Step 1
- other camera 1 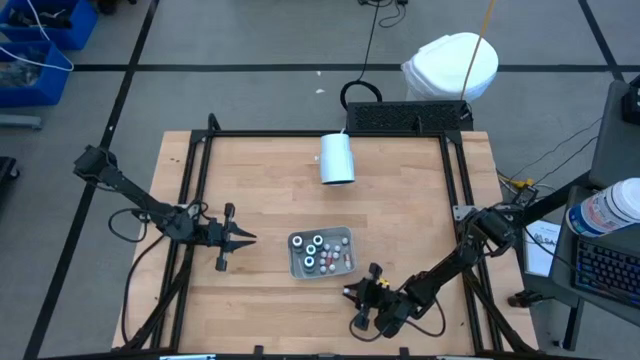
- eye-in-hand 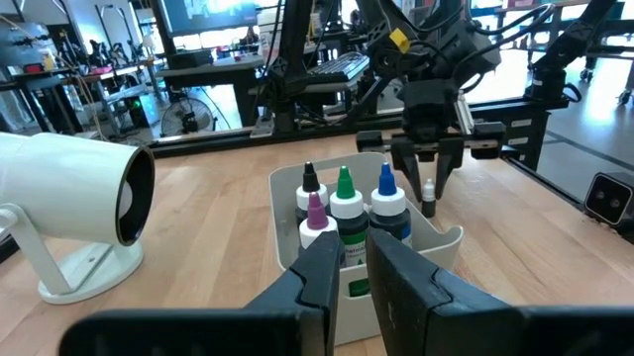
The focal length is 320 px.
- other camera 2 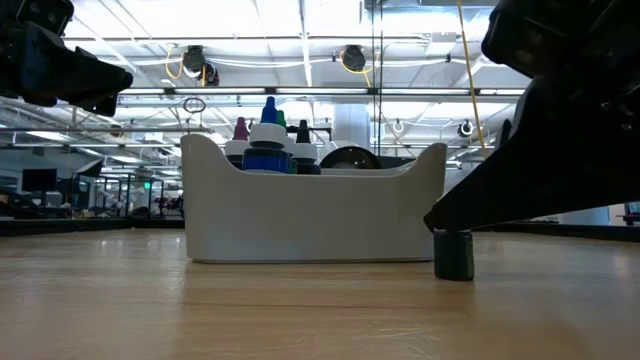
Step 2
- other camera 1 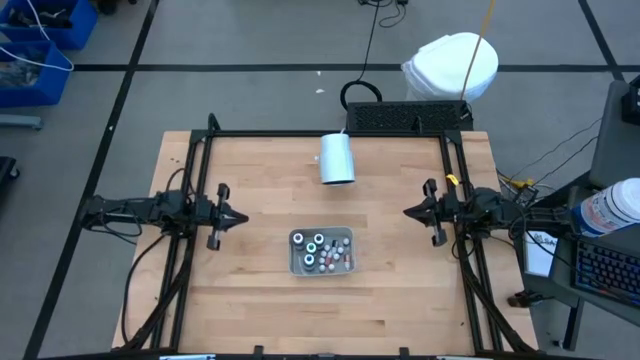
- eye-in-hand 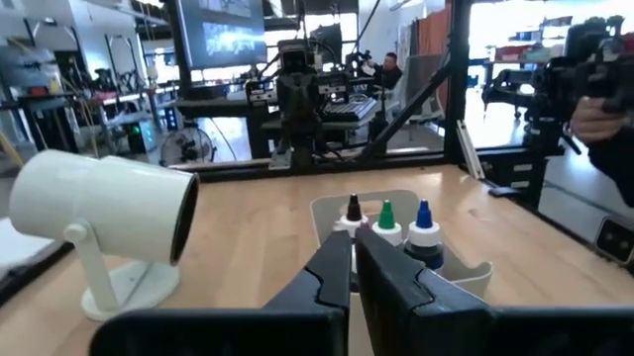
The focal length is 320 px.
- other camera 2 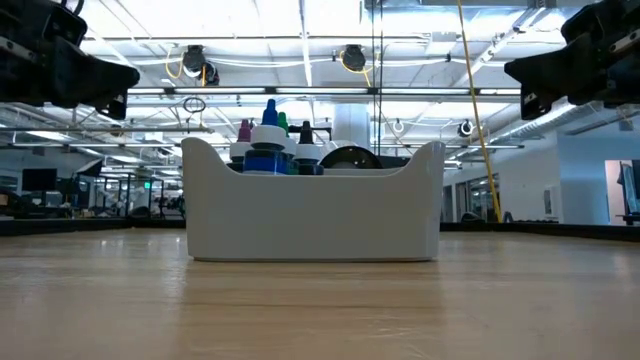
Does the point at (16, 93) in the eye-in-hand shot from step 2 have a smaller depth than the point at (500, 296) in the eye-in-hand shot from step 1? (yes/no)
no

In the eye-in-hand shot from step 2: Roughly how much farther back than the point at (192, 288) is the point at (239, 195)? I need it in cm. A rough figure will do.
28

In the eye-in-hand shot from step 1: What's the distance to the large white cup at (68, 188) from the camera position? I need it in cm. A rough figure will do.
29

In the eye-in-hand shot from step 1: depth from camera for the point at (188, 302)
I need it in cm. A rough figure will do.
32

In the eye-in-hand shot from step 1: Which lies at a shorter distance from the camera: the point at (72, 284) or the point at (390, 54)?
point at (72, 284)

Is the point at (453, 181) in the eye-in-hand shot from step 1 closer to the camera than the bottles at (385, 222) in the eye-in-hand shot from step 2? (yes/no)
no

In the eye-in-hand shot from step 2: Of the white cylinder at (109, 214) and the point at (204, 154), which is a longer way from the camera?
point at (204, 154)

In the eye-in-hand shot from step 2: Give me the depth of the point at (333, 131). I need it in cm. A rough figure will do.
106

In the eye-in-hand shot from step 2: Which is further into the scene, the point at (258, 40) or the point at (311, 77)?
point at (258, 40)

